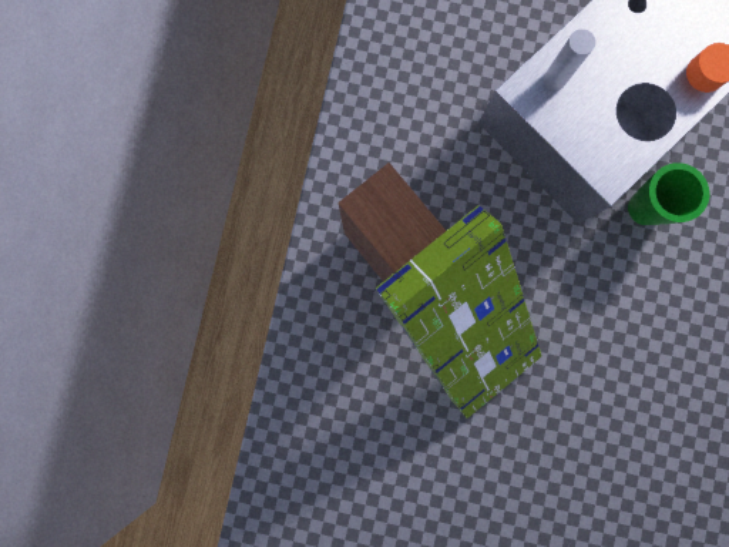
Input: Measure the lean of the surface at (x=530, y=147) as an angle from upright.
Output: about 0 deg
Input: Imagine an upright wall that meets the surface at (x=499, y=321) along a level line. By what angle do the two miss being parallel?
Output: about 33 deg
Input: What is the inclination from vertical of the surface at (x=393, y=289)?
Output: about 57 deg
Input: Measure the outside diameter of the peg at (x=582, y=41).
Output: about 1.7 cm
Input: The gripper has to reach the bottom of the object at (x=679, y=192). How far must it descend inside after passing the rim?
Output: about 5.4 cm
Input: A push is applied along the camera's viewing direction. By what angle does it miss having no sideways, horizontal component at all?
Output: about 6 deg
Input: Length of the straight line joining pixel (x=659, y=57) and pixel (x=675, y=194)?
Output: about 10.9 cm
